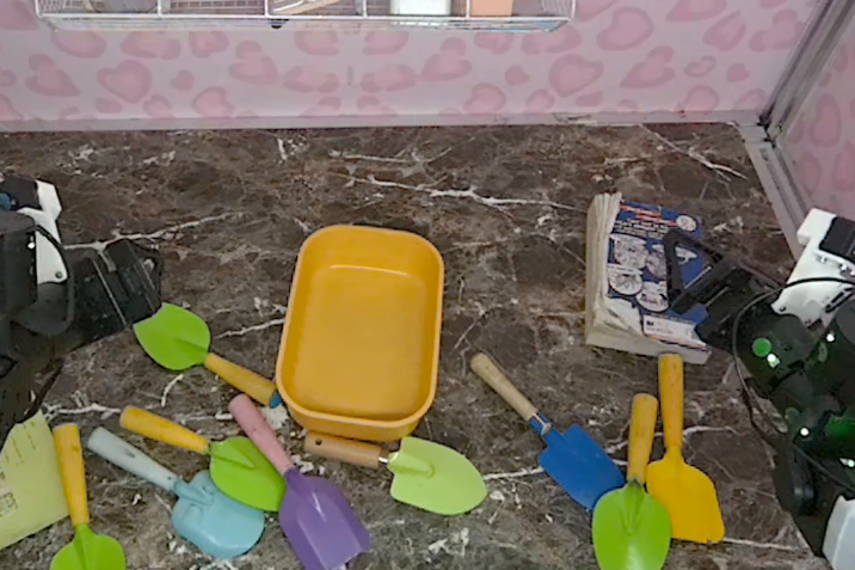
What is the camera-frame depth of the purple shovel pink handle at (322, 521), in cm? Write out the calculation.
Real size ≈ 9.5 cm
Opposite edges: (299, 475), (344, 567)
Apparent size = √((344 − 299)² + (567 − 475)²) = 102 px
Focal length ≈ 890 px
Distance = focal length × real size ÷ apparent size = 890 × 9.5 ÷ 102 = 82.9 cm
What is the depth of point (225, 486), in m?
0.88
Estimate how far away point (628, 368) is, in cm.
99.4
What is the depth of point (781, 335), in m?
0.71
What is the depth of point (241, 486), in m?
0.89
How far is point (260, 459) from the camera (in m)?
0.91
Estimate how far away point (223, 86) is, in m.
1.24
